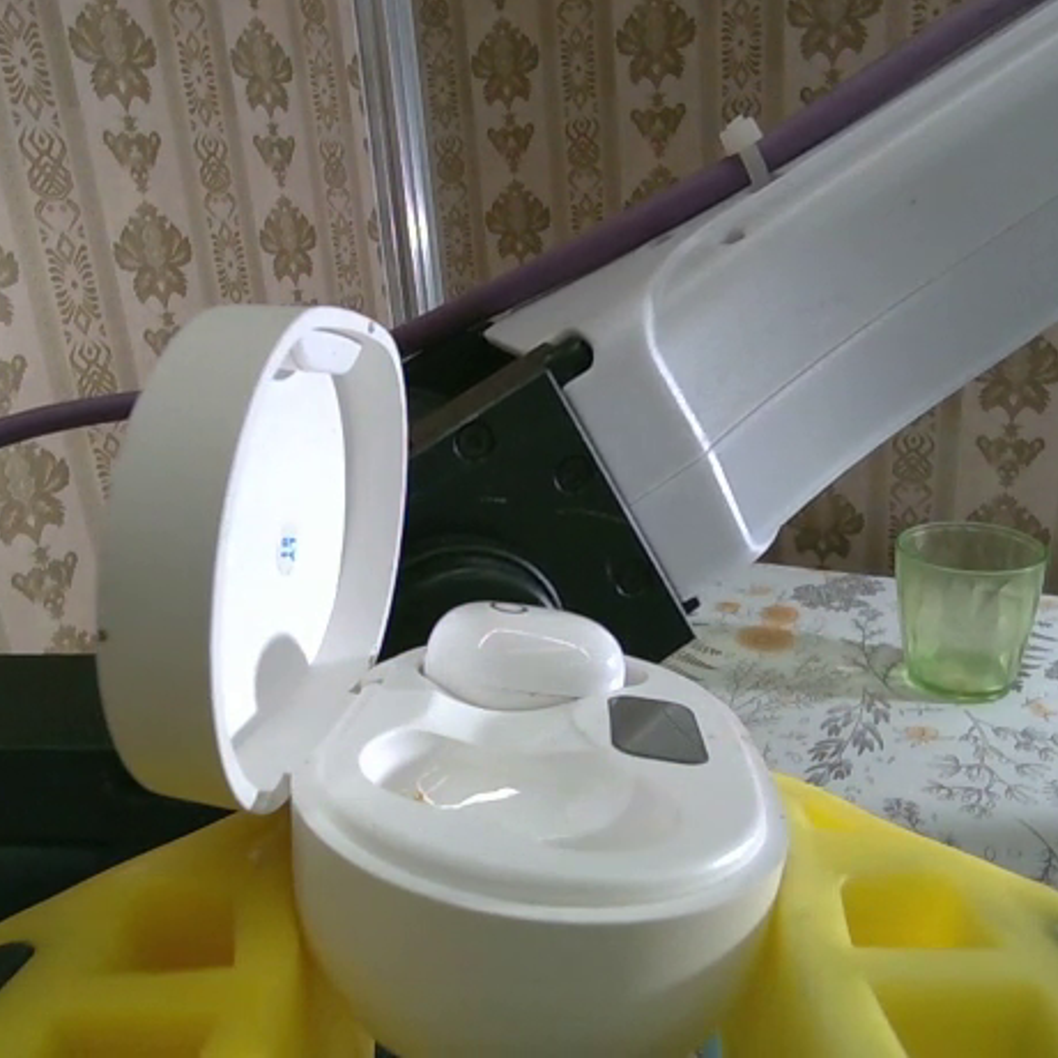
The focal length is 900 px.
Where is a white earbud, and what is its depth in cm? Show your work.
Location: (497, 654)
Endpoints: (426, 656), (622, 656)
Apparent size = 622 - 426 = 196 px
Physical size ~ 1.9 cm
Depth = focal length * physical size / apparent size = 900 * 1.9 / 196 = 8.7 cm
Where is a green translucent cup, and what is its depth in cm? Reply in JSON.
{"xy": [971, 580], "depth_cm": 50.1}
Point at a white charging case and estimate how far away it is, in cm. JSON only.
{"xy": [527, 884], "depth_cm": 5.5}
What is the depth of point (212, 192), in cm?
69.3
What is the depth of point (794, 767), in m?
0.491
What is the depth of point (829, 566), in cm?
79.6
